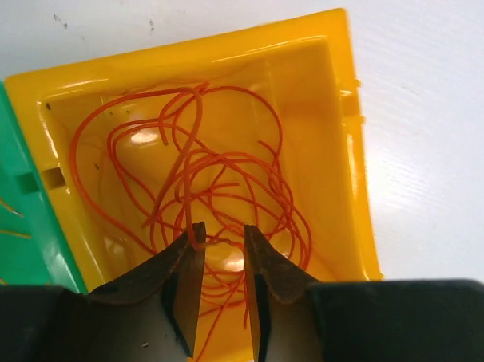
the adjoining orange bin located at x=295, y=61 along-axis offset from the fingertips (millimetres): 45
the adjoining orange bin located at x=295, y=61 left/right of gripper: right
